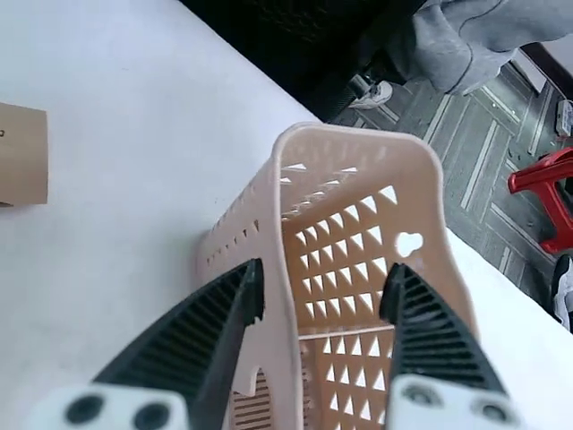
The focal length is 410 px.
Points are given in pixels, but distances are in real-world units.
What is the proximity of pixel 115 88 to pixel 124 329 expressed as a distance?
17.8 centimetres

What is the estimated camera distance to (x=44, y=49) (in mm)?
299

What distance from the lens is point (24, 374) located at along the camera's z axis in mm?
234

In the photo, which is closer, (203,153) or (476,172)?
(203,153)

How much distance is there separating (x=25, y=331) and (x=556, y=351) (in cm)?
45.3

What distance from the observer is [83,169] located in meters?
0.282

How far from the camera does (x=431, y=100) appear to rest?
1.574 meters

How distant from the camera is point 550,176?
148.8 centimetres

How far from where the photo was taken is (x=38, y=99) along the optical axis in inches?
11.26

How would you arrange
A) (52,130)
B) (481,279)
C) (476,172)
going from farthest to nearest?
1. (476,172)
2. (481,279)
3. (52,130)

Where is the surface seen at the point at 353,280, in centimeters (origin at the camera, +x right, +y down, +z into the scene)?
(4.6, 4.6, 26.2)

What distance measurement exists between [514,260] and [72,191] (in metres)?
1.607

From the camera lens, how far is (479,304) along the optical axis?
14.85 inches

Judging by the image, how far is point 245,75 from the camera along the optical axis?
356mm

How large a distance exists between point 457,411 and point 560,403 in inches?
16.16

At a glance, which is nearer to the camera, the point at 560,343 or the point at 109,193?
the point at 109,193

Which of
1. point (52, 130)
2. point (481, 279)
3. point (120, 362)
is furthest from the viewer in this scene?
point (481, 279)

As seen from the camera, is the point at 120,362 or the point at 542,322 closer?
the point at 120,362

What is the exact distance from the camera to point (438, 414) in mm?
73

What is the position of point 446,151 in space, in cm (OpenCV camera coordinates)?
(61.8, -21.3, 152.9)

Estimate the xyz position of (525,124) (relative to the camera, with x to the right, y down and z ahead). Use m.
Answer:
(1.055, -0.365, 1.761)

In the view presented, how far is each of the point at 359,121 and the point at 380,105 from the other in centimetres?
11.7

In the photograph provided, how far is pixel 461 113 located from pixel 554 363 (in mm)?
1410
